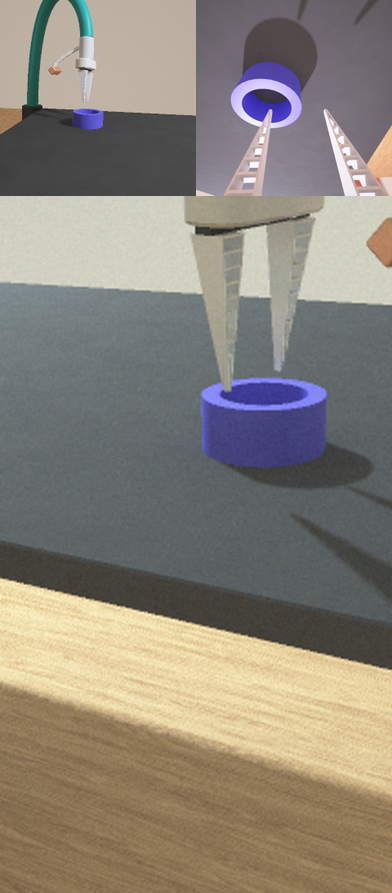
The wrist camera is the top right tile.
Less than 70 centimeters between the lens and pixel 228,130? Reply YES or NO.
YES
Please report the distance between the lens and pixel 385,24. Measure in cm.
14.9 centimeters
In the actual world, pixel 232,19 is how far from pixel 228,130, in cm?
26.5 centimeters
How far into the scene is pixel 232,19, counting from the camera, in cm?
14.6 centimeters
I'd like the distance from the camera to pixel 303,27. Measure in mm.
151 millimeters
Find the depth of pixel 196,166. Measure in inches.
19.4 inches
